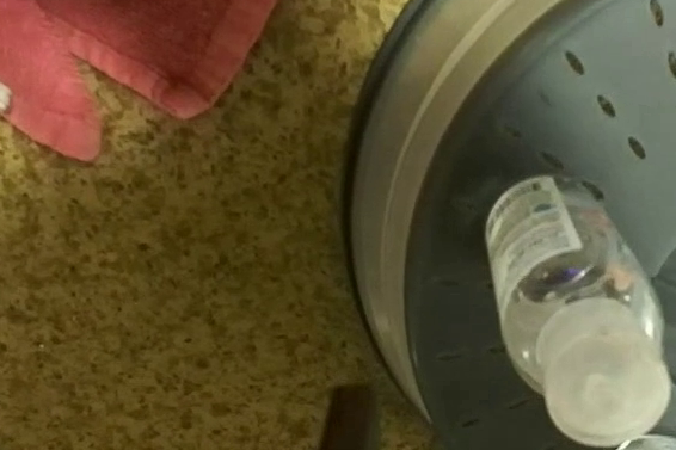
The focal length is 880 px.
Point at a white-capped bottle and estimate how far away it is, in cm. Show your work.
Position in the image: (579, 316)
Edges: (502, 335), (650, 286)
Size in the image = √((650 − 502)² + (335 − 286)²) = 156 px
Actual size ≈ 3.3 cm
Distance from the camera = focal length × actual size / size in the image = 880 × 3.3 / 156 = 18.6 cm
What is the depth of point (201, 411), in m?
0.369
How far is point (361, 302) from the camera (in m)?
0.340
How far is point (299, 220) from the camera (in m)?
0.335
